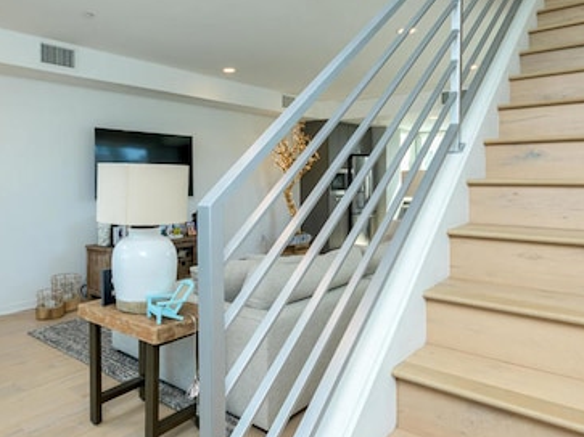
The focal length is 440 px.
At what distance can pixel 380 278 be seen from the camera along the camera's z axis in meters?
1.33

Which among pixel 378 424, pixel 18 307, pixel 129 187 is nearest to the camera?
pixel 378 424

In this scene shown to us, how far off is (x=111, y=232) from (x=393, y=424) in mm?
3659

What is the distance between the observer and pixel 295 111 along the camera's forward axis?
947 mm

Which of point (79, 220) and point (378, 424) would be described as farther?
point (79, 220)

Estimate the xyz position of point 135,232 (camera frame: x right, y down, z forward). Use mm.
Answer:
(-776, 60, 2111)

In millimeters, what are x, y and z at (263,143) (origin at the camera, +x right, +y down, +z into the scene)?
(-63, -154, 872)

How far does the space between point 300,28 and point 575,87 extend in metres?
2.11

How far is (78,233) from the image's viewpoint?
4.34m

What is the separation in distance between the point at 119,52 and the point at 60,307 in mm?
2421

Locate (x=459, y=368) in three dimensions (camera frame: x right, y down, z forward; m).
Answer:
(0.44, 0.40, 1.28)

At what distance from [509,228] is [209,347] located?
4.04 feet

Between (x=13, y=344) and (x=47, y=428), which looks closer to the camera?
(x=47, y=428)

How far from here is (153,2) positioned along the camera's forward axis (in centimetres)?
287

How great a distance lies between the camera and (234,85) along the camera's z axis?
5.31 metres

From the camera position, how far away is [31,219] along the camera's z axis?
3956 millimetres

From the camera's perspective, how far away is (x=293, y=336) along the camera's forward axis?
991 millimetres

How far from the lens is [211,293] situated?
0.77 metres

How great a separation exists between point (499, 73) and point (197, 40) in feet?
8.51

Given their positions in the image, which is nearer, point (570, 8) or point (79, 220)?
point (570, 8)

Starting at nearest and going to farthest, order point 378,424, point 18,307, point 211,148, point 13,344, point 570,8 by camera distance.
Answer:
point 378,424 < point 570,8 < point 13,344 < point 18,307 < point 211,148

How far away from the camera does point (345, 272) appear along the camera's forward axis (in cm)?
249

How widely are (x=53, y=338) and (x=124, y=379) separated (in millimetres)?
1026
